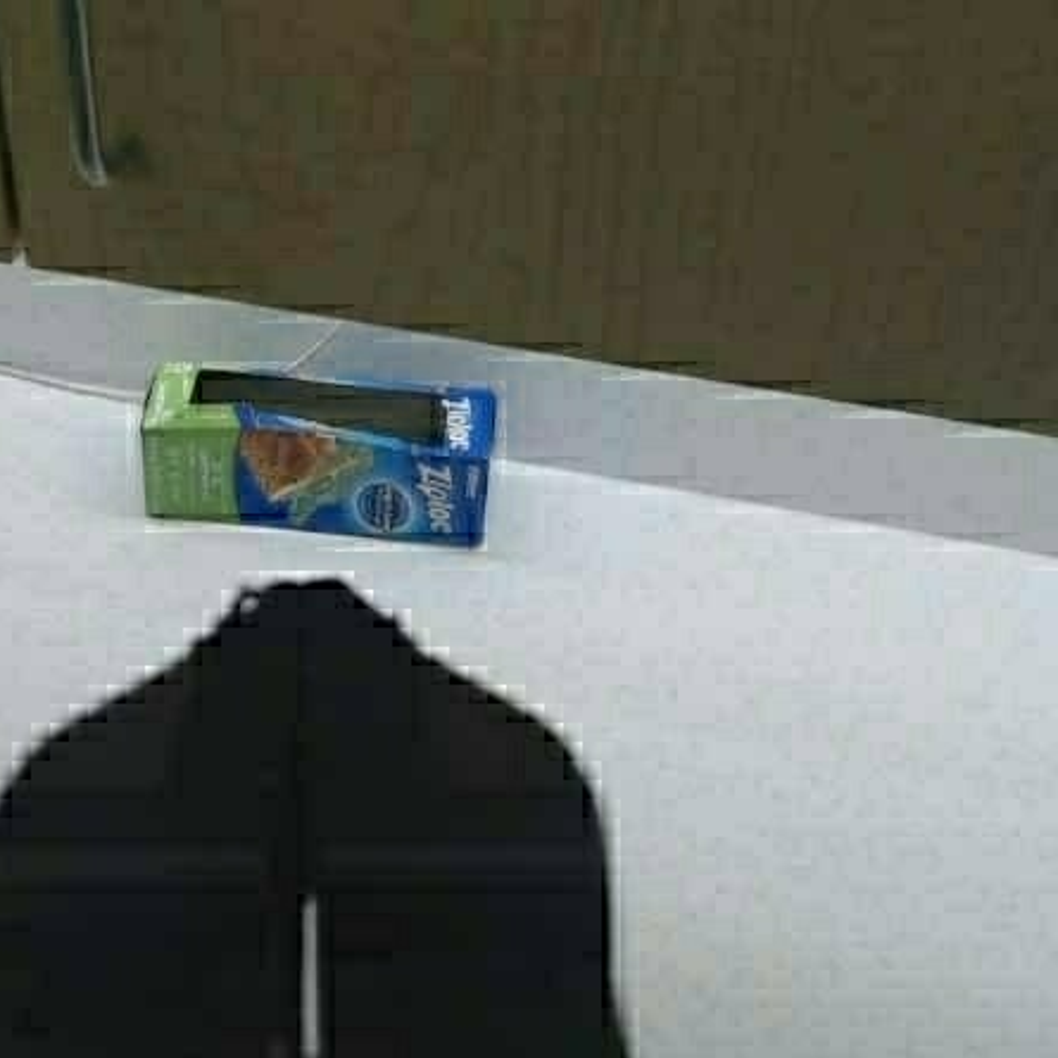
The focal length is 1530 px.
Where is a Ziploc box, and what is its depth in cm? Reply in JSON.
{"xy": [274, 450], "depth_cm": 74.5}
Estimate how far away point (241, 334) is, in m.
0.782
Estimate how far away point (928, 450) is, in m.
0.721
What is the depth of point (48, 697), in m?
0.695
